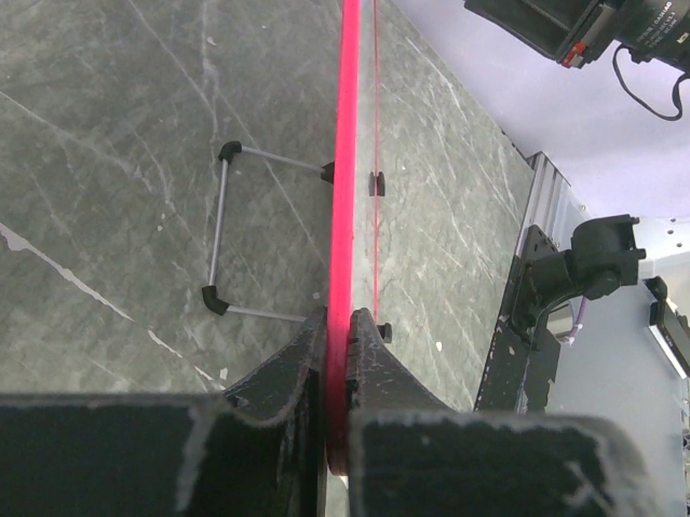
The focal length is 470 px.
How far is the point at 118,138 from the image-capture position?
0.364 metres

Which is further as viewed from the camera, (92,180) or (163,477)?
(92,180)

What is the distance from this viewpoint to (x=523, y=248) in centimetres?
67.4

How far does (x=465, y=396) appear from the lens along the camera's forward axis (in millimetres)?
503

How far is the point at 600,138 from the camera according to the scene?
76.3 cm

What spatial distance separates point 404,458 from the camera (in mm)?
32

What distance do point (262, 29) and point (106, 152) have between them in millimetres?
236

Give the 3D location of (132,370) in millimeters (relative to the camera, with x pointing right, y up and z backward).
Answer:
(-143, -76, -318)

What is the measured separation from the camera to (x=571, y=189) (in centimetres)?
84.5

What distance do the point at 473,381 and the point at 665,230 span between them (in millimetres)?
282

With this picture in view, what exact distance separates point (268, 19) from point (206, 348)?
0.362 meters

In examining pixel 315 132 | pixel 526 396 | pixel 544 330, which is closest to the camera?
pixel 315 132

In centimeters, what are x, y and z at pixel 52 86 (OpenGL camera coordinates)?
(-21.4, 12.6, -34.7)

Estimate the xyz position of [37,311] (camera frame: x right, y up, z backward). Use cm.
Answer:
(-19.2, -3.3, -29.6)

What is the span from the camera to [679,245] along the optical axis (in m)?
0.506

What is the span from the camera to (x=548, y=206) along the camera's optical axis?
0.765 m

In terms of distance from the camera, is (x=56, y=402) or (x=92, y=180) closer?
(x=56, y=402)

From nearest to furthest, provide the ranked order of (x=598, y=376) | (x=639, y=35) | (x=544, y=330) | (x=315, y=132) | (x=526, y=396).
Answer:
(x=639, y=35), (x=315, y=132), (x=526, y=396), (x=544, y=330), (x=598, y=376)

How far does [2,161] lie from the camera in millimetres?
312

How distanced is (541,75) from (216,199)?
0.590 meters

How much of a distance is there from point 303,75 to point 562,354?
50.5 cm

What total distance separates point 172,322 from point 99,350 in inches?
1.99

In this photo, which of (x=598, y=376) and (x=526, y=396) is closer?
(x=526, y=396)
